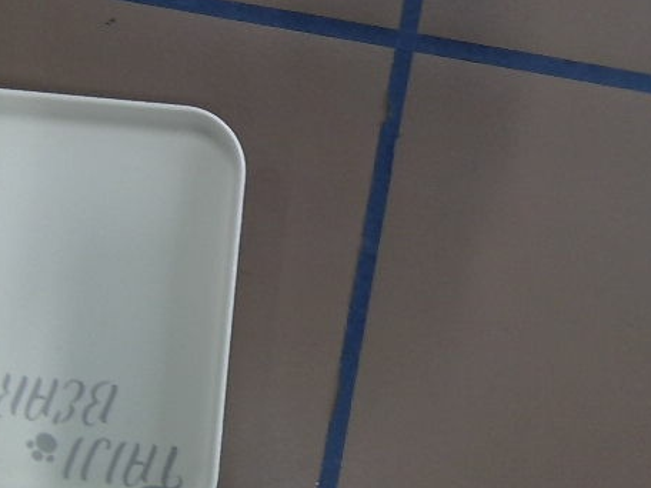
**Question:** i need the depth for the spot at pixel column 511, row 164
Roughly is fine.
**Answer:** about 36 cm

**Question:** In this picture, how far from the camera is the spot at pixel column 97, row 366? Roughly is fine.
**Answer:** about 35 cm

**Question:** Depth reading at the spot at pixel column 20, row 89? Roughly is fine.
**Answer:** about 35 cm

